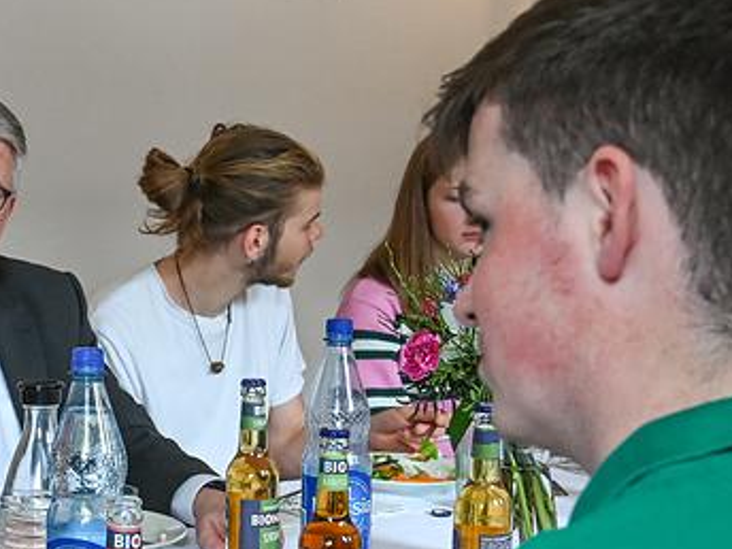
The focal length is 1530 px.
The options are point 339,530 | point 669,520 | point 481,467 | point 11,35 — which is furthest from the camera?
point 11,35

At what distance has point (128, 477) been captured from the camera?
2.45m

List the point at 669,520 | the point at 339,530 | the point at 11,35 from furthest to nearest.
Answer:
the point at 11,35
the point at 339,530
the point at 669,520

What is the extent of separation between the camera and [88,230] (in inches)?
179

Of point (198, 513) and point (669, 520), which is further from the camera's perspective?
point (198, 513)

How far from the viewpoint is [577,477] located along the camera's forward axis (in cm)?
285

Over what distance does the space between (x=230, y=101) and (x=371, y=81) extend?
0.62 metres

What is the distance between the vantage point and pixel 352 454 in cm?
224

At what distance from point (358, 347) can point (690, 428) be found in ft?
8.34

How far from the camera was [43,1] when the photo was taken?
4.35 meters

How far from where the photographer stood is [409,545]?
226 cm

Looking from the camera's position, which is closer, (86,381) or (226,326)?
(86,381)

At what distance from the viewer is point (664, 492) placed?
33.9 inches

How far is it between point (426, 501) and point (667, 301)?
5.42 ft

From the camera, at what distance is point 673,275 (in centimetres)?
97

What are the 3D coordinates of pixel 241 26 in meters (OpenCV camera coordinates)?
(-0.40, -0.79, 4.89)

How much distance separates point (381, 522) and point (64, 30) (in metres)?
2.45

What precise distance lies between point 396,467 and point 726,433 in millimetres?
1845

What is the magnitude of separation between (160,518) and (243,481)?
1.27 ft

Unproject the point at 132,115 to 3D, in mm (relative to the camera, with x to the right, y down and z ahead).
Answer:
(-706, -485, 4631)

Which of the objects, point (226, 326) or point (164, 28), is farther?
point (164, 28)

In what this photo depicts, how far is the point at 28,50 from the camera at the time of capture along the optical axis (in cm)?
433

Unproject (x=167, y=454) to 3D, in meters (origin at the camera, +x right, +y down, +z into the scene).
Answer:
(-0.32, 0.29, 2.45)
